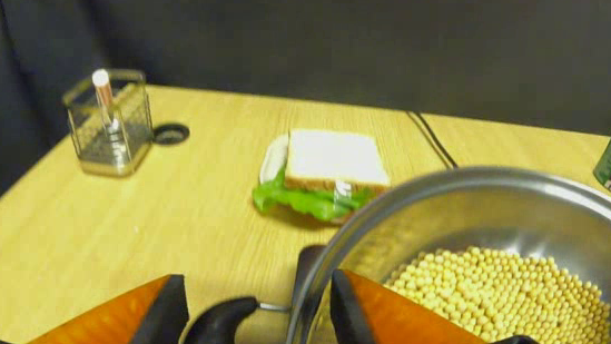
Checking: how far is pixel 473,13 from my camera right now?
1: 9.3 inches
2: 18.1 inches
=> 2: 18.1 inches
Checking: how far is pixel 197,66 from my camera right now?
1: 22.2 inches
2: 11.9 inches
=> 1: 22.2 inches
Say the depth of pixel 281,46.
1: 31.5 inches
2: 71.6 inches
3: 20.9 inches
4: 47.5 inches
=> 3: 20.9 inches
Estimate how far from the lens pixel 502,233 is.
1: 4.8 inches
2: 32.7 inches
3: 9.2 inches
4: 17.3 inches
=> 3: 9.2 inches
